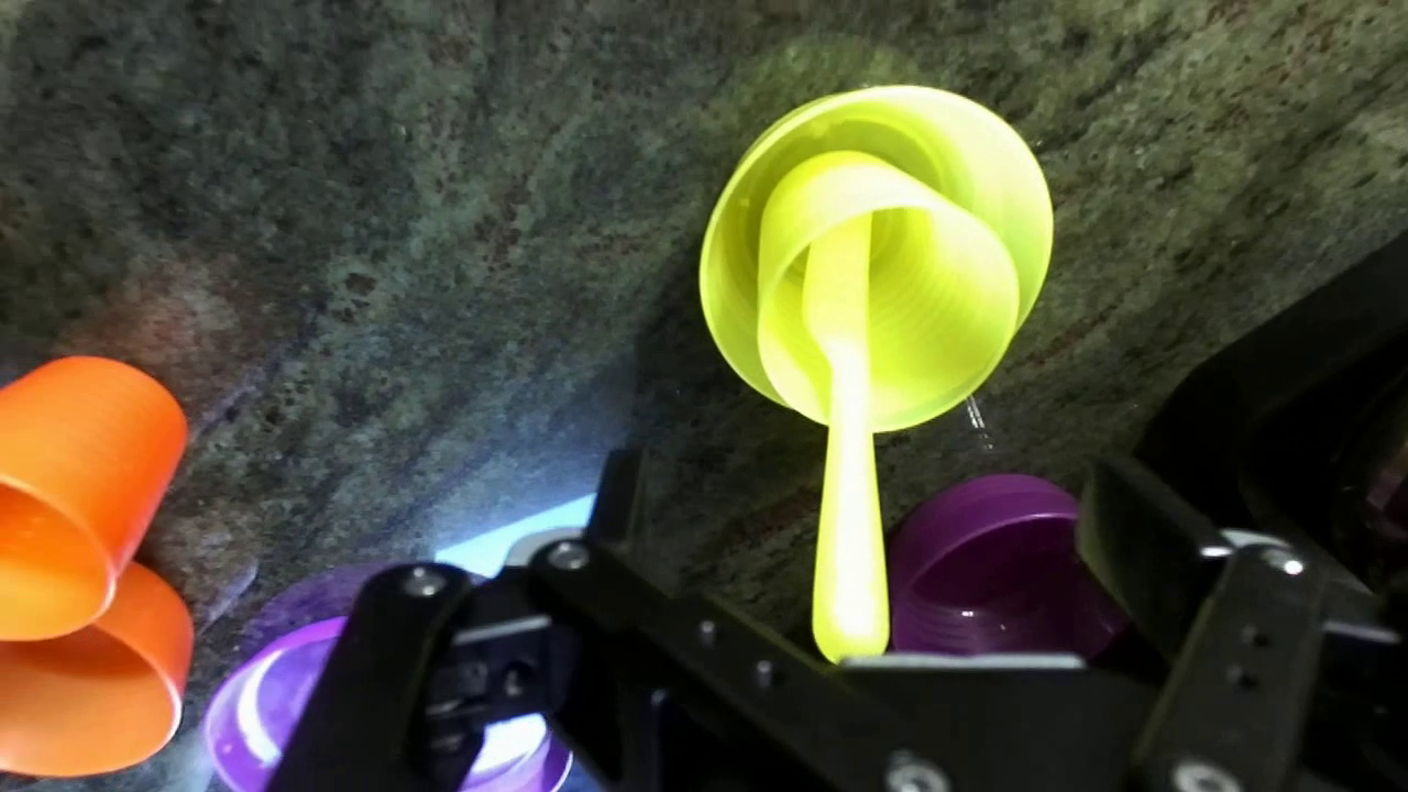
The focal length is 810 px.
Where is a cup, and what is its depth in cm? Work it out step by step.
Position in the image: (90, 416)
Edges: (93, 358), (93, 620)
Apparent size = 620 - 358 = 262 px
True size ≈ 9.8 cm
Distance = focal length * true size / apparent size = 810 * 9.8 / 262 = 30.3 cm
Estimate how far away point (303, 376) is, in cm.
32.8
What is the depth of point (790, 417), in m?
0.362
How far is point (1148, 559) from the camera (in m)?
0.135
